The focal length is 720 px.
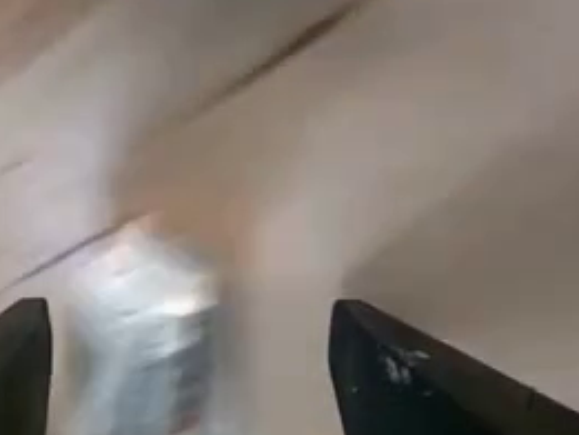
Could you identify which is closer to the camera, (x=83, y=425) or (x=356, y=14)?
(x=356, y=14)

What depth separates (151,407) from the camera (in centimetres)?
11.0

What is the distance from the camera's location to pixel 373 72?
3.79 inches

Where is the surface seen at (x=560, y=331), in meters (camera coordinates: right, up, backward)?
(0.037, -0.016, -0.111)

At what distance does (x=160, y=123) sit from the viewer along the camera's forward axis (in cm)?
10.3

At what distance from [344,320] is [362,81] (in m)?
0.033

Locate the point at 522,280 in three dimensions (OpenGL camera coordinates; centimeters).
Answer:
(3.1, -0.9, -10.8)

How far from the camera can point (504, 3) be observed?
0.297ft

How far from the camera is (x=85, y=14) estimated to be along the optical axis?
9.7 cm

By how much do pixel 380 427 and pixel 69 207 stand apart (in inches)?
2.25

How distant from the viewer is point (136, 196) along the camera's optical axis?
0.361ft

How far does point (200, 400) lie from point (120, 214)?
3.4cm

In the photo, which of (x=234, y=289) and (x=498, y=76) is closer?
(x=498, y=76)

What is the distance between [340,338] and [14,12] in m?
0.066

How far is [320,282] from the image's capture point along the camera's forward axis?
11.3 centimetres

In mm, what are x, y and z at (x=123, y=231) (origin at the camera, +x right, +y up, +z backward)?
(-27, -2, -114)

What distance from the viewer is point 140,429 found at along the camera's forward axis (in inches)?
4.44

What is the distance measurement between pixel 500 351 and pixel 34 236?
0.075 metres

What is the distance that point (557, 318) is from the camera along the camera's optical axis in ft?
0.362

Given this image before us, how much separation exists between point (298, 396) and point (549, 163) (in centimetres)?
5.5
